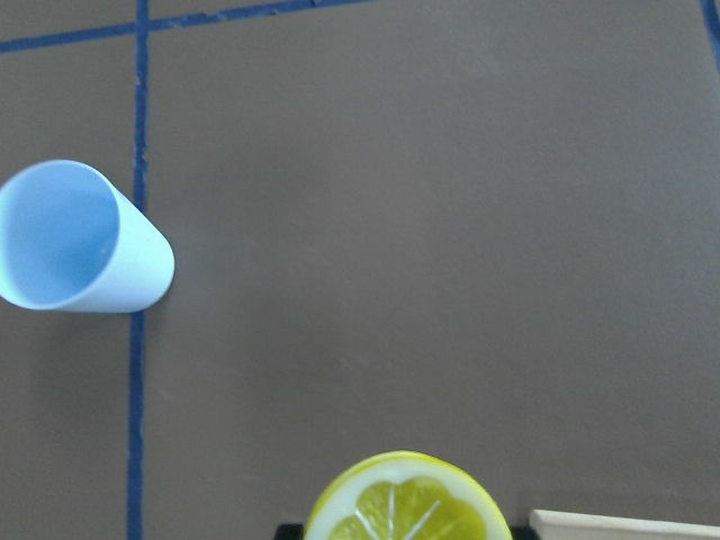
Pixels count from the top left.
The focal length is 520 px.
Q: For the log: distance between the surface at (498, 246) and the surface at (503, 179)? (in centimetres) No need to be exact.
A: My estimate is 5 centimetres.
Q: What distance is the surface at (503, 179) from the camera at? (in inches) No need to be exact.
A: Roughly 13 inches.
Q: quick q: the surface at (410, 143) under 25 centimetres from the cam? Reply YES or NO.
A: NO.
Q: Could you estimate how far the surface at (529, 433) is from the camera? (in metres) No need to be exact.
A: Maybe 0.30 metres.
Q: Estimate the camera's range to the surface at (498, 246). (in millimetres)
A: It's 325 millimetres away.
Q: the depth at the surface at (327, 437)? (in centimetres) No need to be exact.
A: Approximately 31 centimetres.
